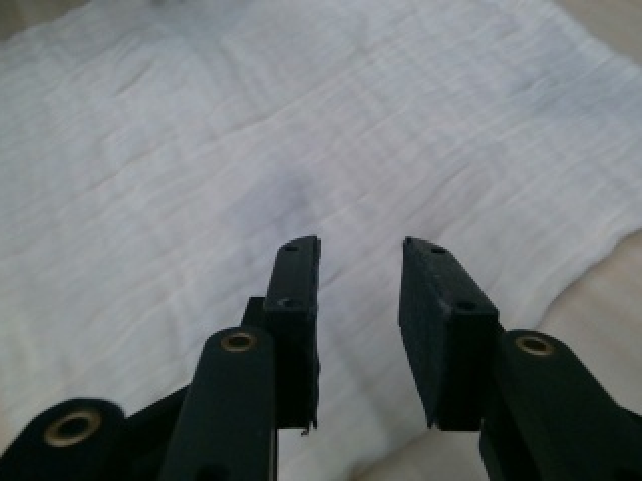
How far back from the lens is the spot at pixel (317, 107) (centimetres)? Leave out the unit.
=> 20.3
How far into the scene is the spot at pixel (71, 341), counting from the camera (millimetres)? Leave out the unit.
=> 151
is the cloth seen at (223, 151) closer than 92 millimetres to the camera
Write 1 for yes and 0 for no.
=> 0
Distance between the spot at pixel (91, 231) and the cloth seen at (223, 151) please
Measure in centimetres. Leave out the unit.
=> 6.4
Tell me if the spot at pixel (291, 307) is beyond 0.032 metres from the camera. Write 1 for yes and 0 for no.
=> 1
